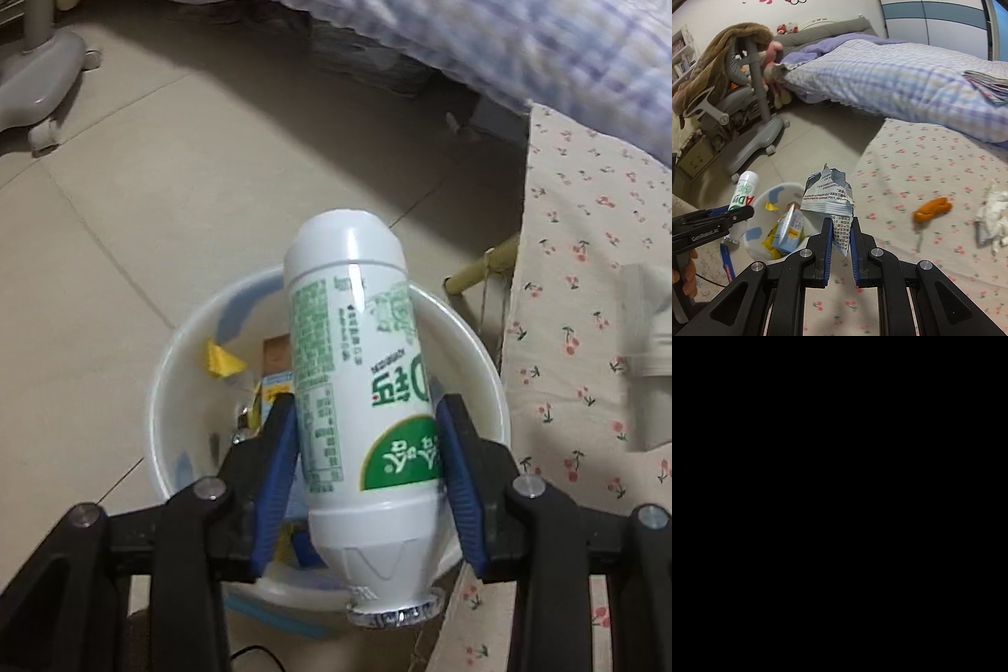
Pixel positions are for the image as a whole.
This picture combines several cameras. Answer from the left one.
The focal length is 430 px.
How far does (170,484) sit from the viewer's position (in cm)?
18.5

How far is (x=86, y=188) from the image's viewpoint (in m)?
0.614

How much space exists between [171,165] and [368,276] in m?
0.674

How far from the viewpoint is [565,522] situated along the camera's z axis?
0.065 meters

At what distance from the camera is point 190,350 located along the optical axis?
0.728 ft

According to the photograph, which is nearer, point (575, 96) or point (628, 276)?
point (628, 276)

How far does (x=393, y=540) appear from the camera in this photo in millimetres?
90

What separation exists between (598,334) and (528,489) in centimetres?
21.2

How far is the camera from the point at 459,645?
0.164m

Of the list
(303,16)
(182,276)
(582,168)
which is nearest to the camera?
(582,168)

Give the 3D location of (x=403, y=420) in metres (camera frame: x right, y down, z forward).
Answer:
(0.016, 0.020, 0.100)

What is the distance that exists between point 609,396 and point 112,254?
0.628m

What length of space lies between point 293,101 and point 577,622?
894mm

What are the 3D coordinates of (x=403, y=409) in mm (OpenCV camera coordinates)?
(16, 18, 101)

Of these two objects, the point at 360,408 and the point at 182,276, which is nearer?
the point at 360,408

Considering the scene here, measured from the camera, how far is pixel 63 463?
438 millimetres

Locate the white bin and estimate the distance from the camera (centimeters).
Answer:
(176, 363), 21.3 centimeters

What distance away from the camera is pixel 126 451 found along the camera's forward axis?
0.461 meters
